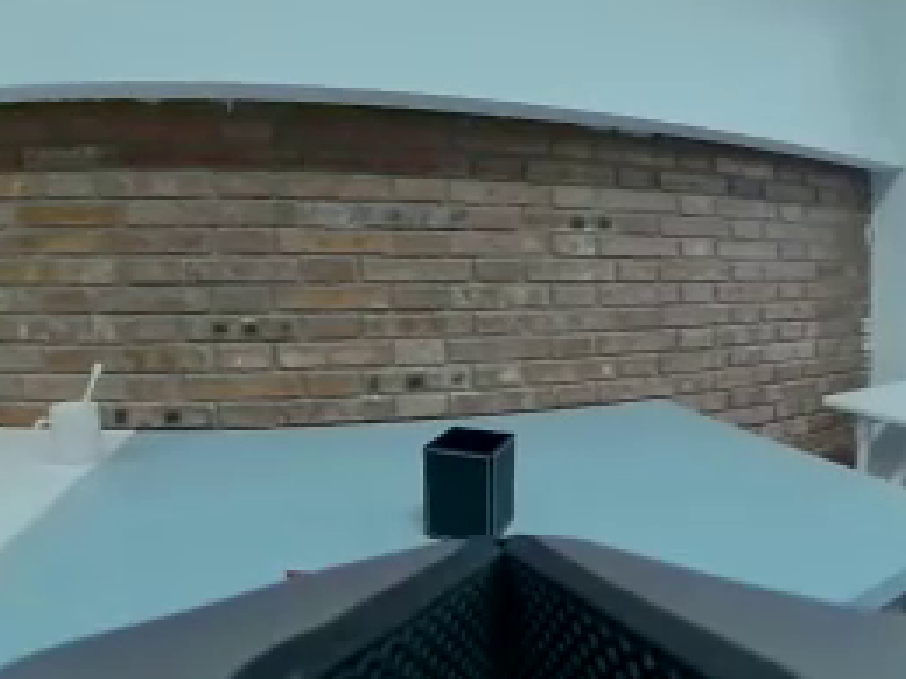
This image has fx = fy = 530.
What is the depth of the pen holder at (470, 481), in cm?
59.1
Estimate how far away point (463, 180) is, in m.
1.089
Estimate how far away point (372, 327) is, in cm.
103.6
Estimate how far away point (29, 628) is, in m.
0.335
